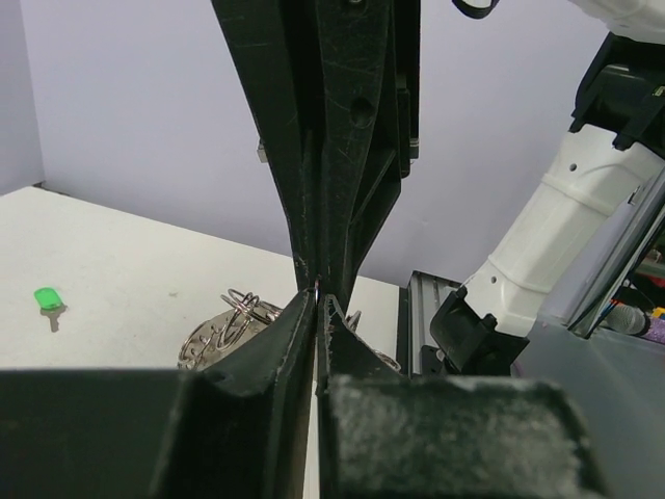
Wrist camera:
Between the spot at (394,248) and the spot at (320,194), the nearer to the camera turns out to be the spot at (320,194).
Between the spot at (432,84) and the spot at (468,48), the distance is 66mm.
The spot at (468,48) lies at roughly 578mm from the camera.
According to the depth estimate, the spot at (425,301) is 685mm from the camera.
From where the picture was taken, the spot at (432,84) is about 607mm away.
